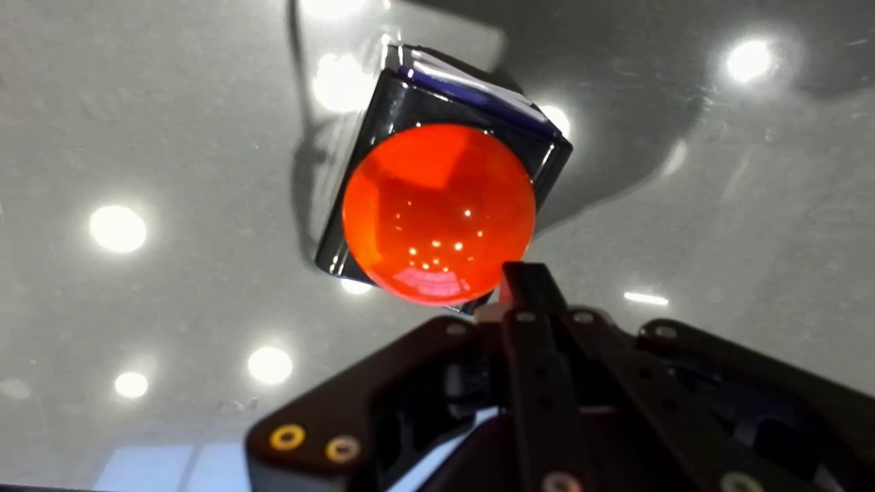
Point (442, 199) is 4.7 in above the table.
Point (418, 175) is 4.5 in above the table.
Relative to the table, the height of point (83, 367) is 0.0 in.
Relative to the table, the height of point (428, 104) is 2.9 in.
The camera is 11.7 in above the table.
